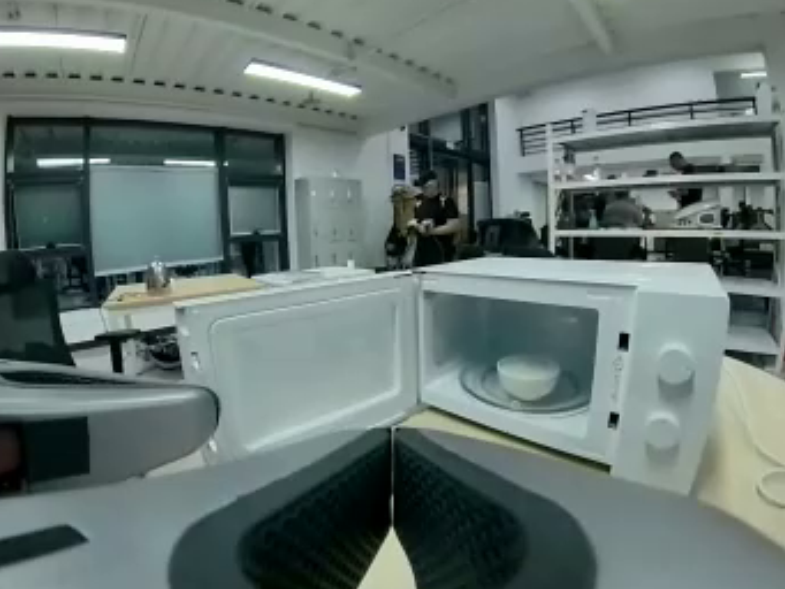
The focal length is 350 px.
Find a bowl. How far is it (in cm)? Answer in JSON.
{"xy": [528, 376], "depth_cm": 50.1}
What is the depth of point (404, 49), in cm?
319.7
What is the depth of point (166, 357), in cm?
277.7
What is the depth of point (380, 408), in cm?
54.3
